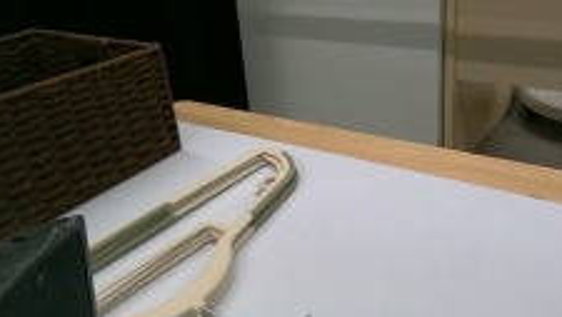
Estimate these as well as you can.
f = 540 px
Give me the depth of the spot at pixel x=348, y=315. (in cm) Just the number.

34.7

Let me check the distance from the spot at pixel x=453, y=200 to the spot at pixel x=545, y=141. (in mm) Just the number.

1522

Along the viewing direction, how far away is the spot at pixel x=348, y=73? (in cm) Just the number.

170.1

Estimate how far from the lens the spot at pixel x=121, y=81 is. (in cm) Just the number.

54.5

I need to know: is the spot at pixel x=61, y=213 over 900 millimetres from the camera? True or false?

False

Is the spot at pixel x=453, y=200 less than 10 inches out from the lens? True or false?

False

